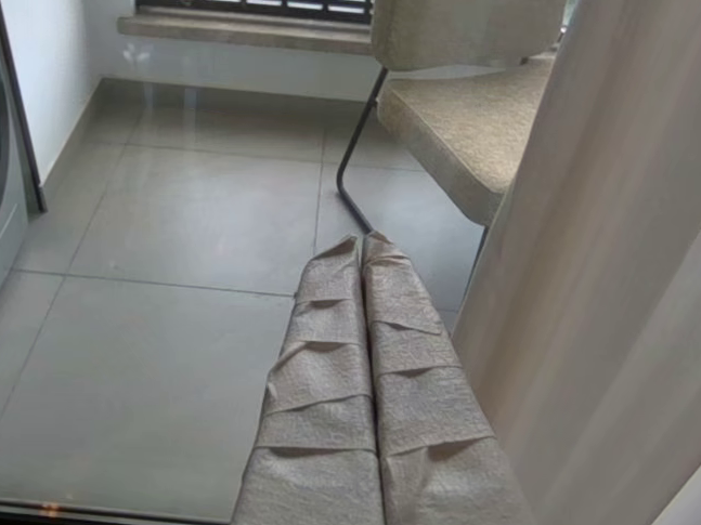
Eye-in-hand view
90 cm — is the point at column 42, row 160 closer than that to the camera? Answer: No.
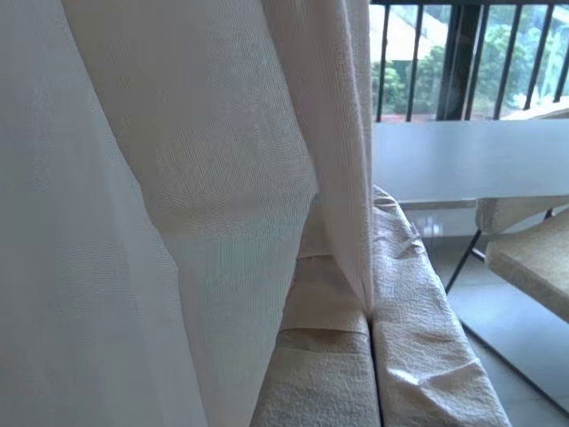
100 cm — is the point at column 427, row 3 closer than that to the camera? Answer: No.
